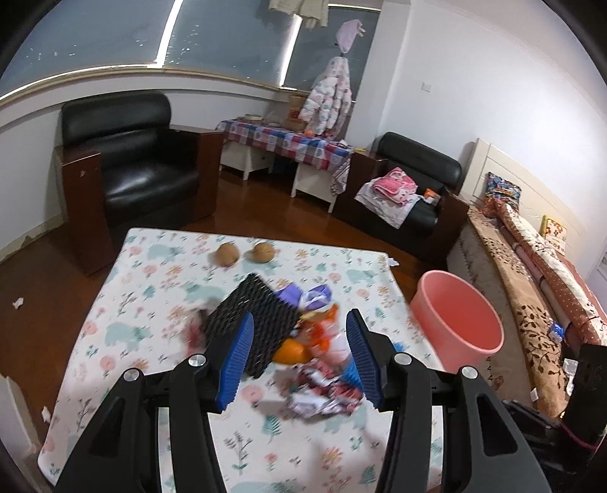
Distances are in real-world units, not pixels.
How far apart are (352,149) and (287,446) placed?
1812mm

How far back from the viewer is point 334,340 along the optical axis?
244mm

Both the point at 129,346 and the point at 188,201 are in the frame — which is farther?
the point at 188,201

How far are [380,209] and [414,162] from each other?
685 millimetres

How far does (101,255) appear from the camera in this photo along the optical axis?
77.0 cm

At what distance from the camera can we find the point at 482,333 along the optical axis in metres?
0.378

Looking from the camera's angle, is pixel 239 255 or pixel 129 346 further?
pixel 239 255

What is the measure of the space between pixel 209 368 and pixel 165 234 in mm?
376

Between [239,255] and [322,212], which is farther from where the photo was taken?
[322,212]

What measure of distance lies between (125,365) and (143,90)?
5.632 ft

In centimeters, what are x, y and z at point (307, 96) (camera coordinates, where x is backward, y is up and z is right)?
(-169.5, 140.3, 4.9)

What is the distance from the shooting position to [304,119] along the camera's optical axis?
66.90 inches

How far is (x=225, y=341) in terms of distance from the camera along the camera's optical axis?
3.36 inches

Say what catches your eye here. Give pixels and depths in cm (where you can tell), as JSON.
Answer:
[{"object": "checkered side table", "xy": [288, 144], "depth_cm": 169.3}, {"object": "floral tablecloth", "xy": [152, 288], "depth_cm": 28.3}, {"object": "bed", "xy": [531, 273]}, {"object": "pink bucket", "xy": [457, 319], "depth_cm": 45.4}, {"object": "black foam net", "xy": [265, 316]}]

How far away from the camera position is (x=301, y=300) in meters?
0.294

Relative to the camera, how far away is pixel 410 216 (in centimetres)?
145.7

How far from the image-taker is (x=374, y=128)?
1.871m

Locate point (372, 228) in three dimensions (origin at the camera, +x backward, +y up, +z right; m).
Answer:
(-1.652, 0.208, 0.520)
